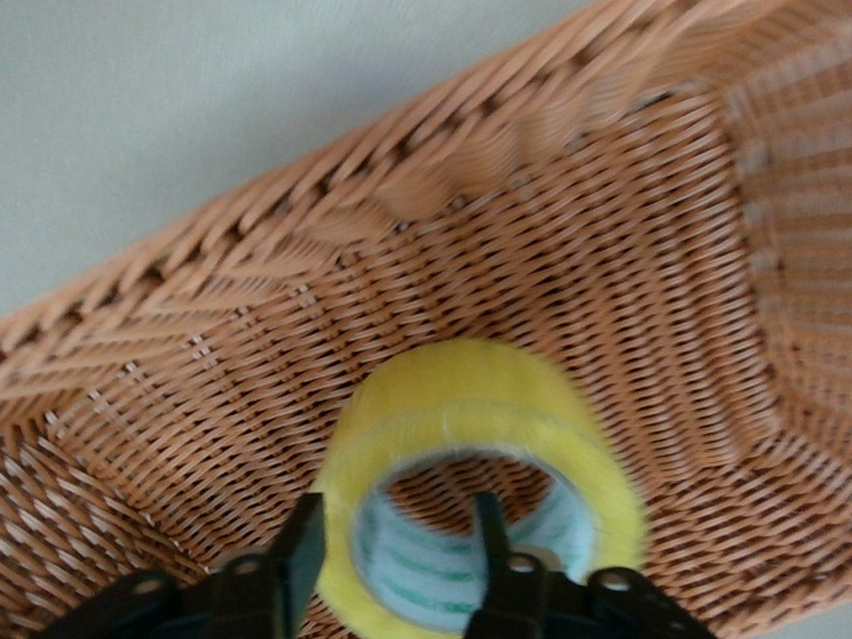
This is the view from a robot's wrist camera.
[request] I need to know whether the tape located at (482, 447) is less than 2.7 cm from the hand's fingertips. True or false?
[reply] False.
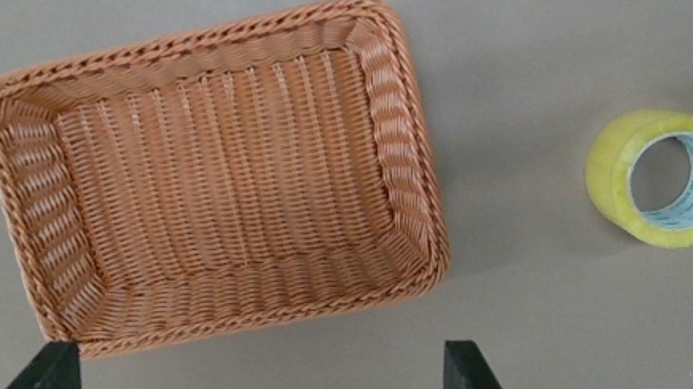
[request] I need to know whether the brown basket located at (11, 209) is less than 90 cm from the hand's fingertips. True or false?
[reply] True.
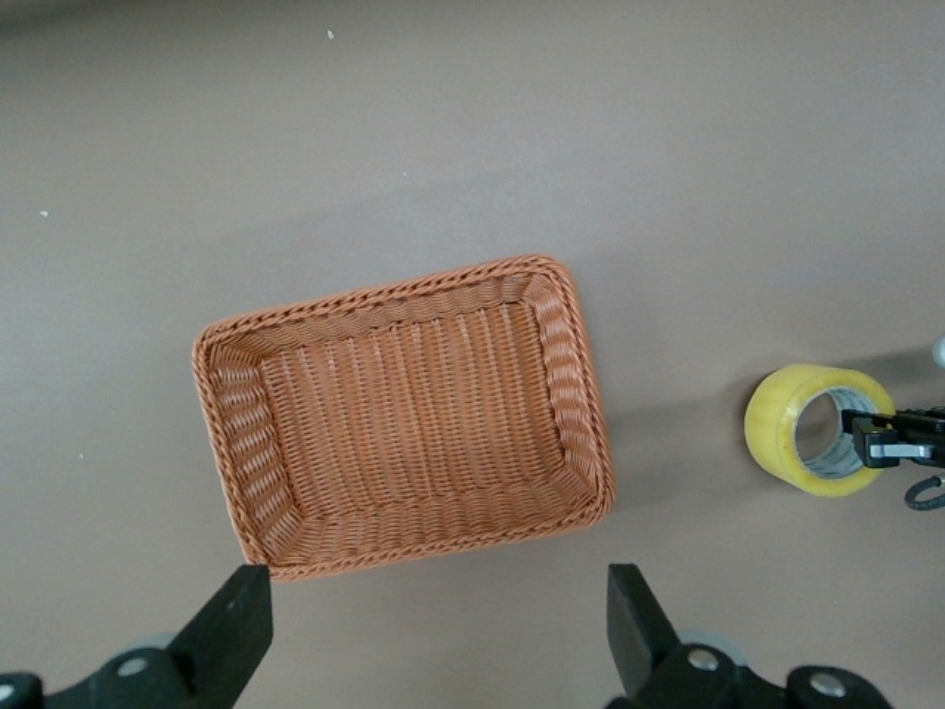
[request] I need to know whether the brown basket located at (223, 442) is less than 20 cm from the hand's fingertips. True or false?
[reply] False.
